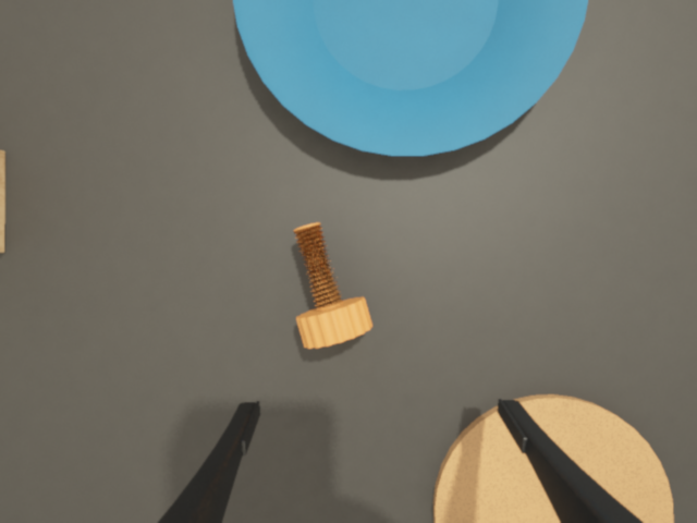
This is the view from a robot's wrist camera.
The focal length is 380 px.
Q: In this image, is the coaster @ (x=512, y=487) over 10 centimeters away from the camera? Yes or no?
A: yes
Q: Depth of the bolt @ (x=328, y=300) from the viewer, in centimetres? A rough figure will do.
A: 15 centimeters
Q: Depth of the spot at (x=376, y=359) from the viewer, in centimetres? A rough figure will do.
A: 17 centimeters
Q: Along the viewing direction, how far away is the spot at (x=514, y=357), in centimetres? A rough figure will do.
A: 17 centimeters
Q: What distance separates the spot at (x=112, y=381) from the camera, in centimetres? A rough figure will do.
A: 17 centimeters
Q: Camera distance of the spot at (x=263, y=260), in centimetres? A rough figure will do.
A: 17 centimeters
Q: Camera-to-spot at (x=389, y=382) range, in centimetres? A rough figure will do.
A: 17 centimeters
